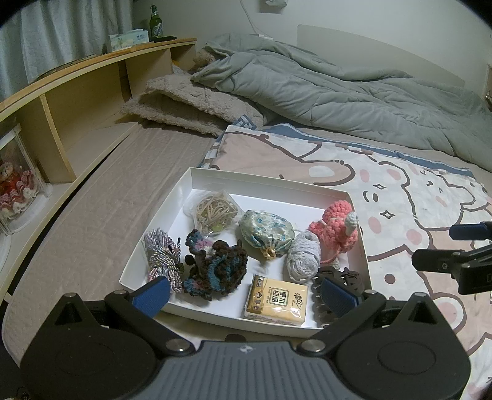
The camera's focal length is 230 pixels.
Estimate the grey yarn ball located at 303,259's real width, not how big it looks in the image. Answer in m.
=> 0.048
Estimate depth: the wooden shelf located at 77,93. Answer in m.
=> 0.578
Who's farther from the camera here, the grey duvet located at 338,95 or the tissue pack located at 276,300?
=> grey duvet
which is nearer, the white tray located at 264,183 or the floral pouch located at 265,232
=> floral pouch
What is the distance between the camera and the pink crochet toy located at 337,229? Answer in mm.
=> 314
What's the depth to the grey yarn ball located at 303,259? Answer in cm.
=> 29.9
